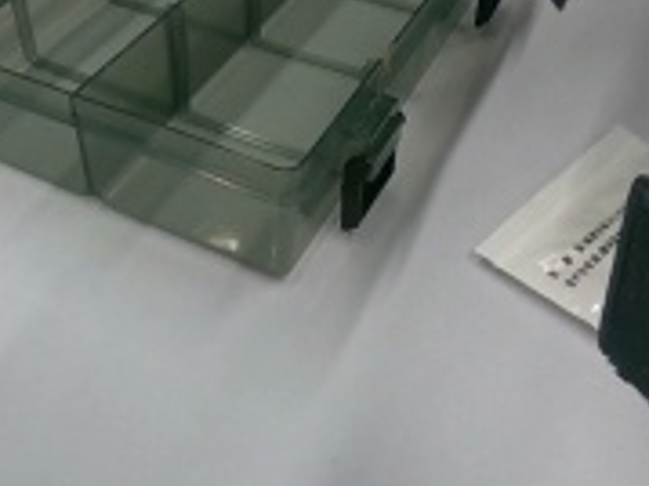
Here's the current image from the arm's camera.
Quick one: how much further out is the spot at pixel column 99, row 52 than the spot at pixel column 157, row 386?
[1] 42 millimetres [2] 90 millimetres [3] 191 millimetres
[2]
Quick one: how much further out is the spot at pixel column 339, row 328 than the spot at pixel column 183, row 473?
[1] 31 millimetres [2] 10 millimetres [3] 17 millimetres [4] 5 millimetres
[1]
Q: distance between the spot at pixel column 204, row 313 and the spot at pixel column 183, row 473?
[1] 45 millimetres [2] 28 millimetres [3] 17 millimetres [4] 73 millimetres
[1]
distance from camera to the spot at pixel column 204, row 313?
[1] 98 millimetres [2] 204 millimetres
[2]
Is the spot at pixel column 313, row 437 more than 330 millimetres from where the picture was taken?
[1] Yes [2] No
[2]
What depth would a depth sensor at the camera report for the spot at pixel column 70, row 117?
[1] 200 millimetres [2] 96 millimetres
[1]
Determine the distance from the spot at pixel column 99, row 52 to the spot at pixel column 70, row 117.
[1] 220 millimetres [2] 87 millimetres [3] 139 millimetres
[2]
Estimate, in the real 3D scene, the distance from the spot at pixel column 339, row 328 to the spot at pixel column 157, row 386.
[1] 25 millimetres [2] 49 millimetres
[2]
